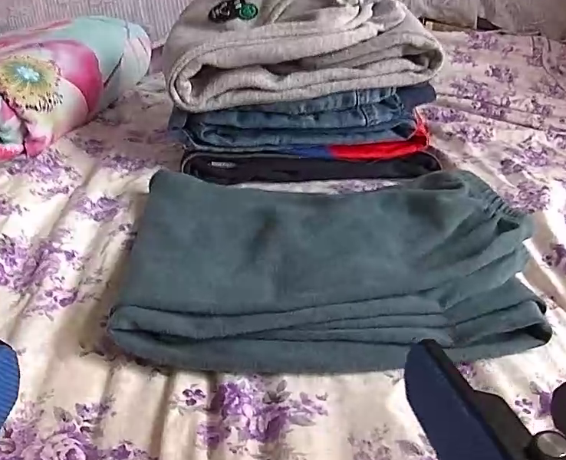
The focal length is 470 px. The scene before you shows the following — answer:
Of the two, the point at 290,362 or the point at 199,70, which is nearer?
the point at 290,362

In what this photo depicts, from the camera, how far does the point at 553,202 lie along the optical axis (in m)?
0.388

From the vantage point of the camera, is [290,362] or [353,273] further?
[353,273]

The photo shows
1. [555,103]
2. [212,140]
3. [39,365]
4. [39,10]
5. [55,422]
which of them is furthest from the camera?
[39,10]

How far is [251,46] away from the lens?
1.169 feet

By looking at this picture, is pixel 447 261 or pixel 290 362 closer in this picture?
pixel 290 362

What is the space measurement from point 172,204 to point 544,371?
0.268 meters

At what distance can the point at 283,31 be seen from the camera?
14.25 inches

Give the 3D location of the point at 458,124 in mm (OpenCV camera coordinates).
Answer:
(230, -132, 572)

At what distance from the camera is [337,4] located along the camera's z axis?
373 mm

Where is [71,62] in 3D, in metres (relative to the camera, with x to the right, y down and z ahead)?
(-0.250, -0.204, 0.503)

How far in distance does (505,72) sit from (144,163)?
58.7 centimetres

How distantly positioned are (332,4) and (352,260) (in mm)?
260

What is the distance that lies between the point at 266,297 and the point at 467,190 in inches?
6.62

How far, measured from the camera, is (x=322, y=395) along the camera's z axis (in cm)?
20.7

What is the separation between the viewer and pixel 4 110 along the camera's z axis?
40.8 cm

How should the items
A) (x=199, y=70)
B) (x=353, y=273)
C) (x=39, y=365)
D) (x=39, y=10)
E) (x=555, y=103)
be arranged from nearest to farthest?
(x=39, y=365) < (x=353, y=273) < (x=199, y=70) < (x=555, y=103) < (x=39, y=10)

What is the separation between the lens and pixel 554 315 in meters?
0.255

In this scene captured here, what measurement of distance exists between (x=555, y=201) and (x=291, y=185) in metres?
0.255

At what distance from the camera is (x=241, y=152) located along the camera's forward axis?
43.2cm

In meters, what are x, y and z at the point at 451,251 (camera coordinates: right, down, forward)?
(0.105, 0.014, 0.280)

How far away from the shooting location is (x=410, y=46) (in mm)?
379

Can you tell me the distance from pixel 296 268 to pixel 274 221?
5.4 cm
